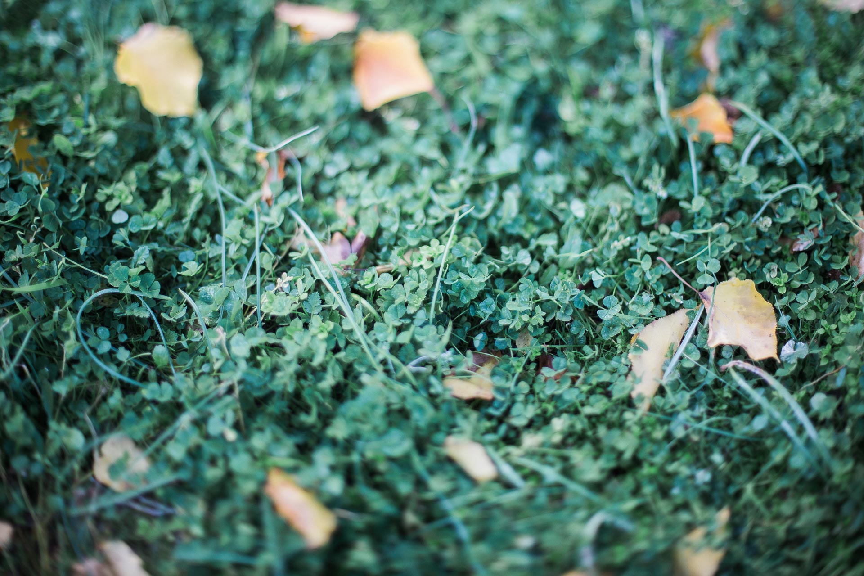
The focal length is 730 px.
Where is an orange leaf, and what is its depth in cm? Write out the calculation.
Position in the image: (162, 69)
Opposite edges: (138, 29), (190, 115)
Apparent span = √((190 − 138)² + (115 − 29)²) = 100 px
Real span ≈ 6.0 cm
Depth = focal length × real span / apparent span = 730 × 6.0 / 100 = 43.8 cm
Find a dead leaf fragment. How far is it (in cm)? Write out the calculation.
Position in the image: (655, 354)
Opposite edges: (634, 399), (678, 310)
Apparent span = √((678 − 634)² + (399 − 310)²) = 99 px
Real span ≈ 4.8 cm
Depth = focal length × real span / apparent span = 730 × 4.8 / 99 = 35.4 cm
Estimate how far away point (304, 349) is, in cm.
33.9
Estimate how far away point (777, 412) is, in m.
0.322
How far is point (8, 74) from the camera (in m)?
0.418
